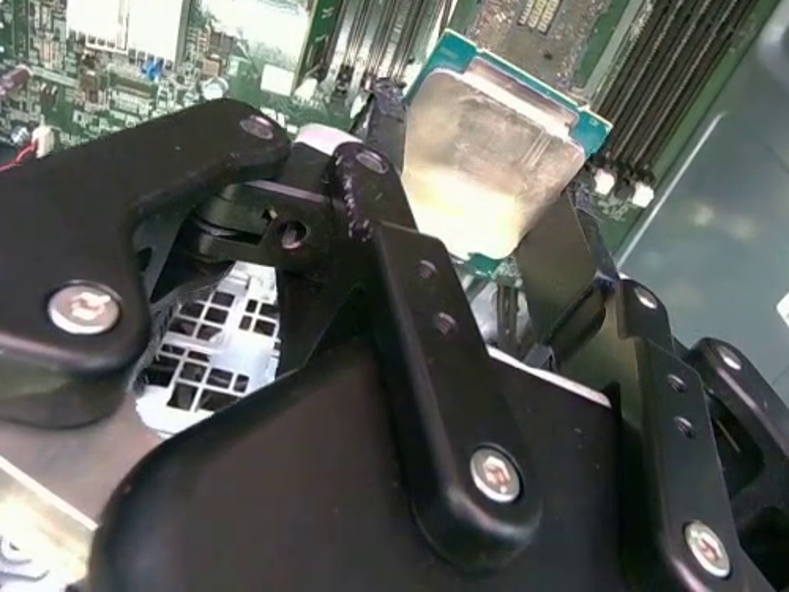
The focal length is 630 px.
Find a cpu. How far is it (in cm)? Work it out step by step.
Position in the image: (488, 152)
Endpoints: (407, 114), (553, 198)
Apparent size = √((553 - 407)² + (198 - 114)²) = 168 px
Physical size ≈ 4.1 cm
Distance = focal length · physical size / apparent size = 630 · 4.1 / 168 = 15.4 cm
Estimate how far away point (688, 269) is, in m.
0.266
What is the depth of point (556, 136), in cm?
14.1
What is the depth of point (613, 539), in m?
0.071
